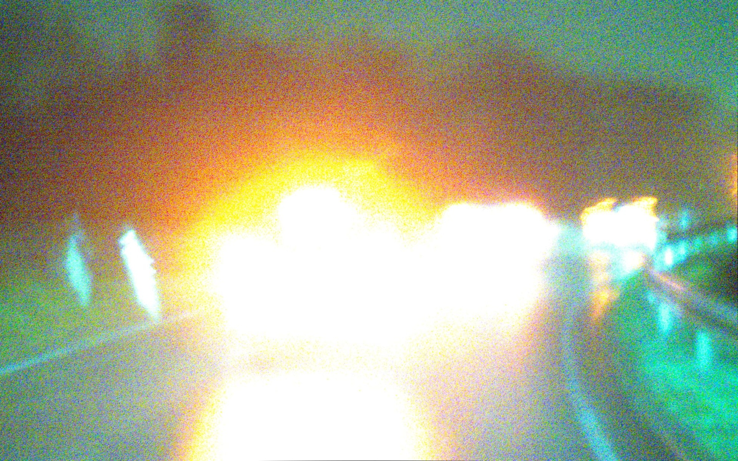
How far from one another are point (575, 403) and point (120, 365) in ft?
14.8

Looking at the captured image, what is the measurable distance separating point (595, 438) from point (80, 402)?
3.95 metres

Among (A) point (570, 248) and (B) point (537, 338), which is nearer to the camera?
(B) point (537, 338)

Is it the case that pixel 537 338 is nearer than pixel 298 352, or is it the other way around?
pixel 298 352

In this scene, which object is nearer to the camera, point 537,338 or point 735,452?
point 735,452

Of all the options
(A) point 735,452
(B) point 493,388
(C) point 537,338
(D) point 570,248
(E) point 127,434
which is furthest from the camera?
(D) point 570,248

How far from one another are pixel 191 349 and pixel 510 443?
6022 mm

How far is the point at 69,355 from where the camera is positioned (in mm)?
13378

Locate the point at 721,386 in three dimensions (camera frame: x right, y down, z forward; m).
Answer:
(2.68, 1.21, 9.94)

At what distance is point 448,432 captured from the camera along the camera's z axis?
880 centimetres

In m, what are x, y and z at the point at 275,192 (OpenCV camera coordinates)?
(-0.82, -0.30, 11.80)

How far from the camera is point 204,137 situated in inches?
2911

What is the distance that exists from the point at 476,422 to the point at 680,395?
1.76 m

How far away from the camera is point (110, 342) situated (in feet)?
47.0

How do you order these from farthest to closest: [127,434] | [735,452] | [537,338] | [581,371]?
[537,338], [581,371], [127,434], [735,452]

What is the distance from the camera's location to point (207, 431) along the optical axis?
28.5 feet

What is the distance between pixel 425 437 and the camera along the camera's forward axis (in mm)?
8664

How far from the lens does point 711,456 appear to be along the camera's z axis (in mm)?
7807

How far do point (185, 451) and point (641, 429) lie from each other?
3095mm

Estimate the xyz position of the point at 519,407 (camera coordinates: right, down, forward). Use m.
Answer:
(1.15, 1.36, 9.92)

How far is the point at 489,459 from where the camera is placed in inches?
308

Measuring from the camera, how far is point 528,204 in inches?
1109

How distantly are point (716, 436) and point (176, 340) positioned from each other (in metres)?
7.34
